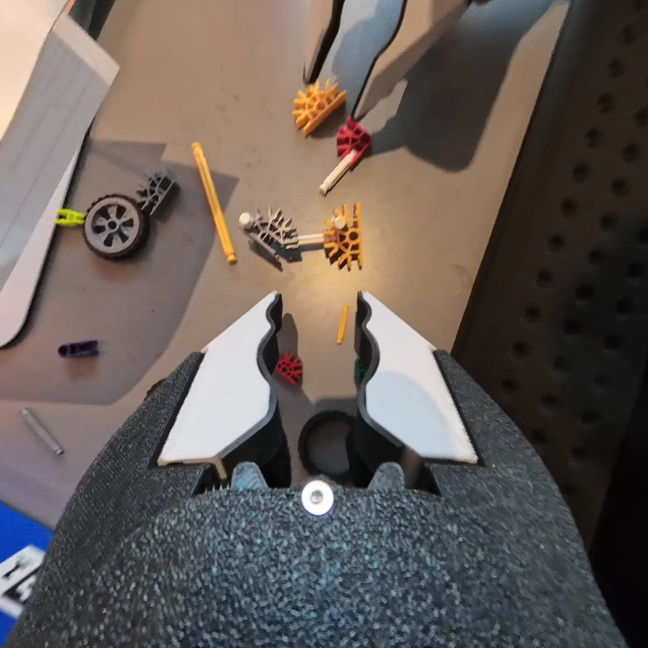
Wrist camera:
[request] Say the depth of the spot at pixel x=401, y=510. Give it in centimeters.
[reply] 4.9 cm
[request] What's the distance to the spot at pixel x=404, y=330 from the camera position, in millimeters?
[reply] 104 mm
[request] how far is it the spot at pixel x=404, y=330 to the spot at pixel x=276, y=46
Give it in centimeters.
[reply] 22.8 cm
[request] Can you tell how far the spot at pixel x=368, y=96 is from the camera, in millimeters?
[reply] 150 mm
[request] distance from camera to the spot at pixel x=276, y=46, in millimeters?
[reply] 193 mm
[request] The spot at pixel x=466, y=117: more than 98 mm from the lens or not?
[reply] yes
